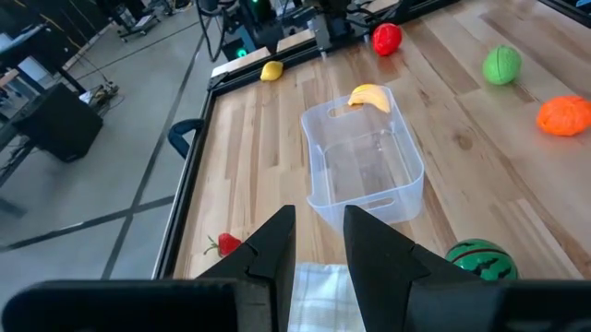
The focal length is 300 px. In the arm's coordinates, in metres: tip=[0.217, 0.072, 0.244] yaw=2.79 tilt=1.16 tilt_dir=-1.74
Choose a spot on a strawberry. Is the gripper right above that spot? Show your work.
Strawberry: at (226, 240)
Spot straight below the gripper: below the picture
Offset right in the picture ≈ -0.232 m
Offset up in the picture ≈ 0.179 m
Picture right, in the arm's axes = (cos(yaw), sin(yaw)) = (cos(2.79), sin(2.79)) = (-0.939, 0.344)
Picture up, in the arm's axes = (-sin(yaw), cos(yaw)) = (-0.344, -0.939)
Move = offset right × picture right + offset up × picture up = -0.232 × (-0.939, 0.344) + 0.179 × (-0.344, -0.939) = (0.156, -0.248) m
New position = tip + move = (0.217, 0.072) + (0.156, -0.248) = (0.373, -0.176) m
Distance to move = √(0.156² + (-0.248)²) = 0.293 m
Lined up (within 0.02 m)? 0.293 ≥ 0.02, so no
